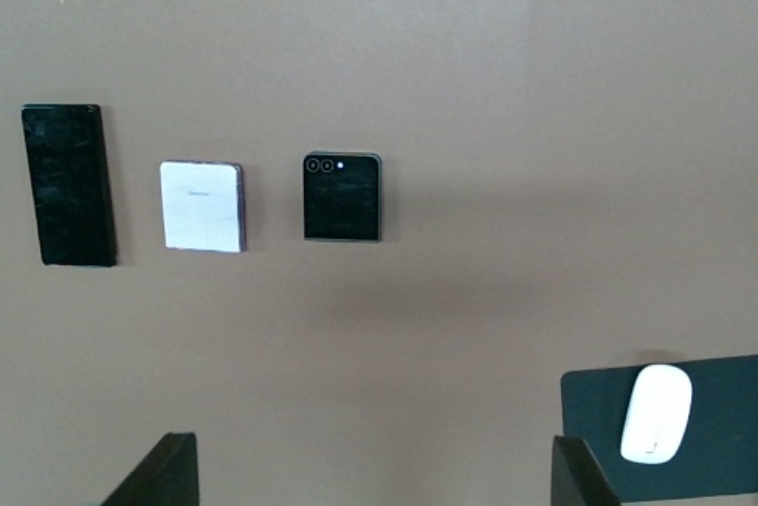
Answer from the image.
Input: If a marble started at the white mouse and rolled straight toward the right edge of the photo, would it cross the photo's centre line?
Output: no
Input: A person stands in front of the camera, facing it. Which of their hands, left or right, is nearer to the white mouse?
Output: left
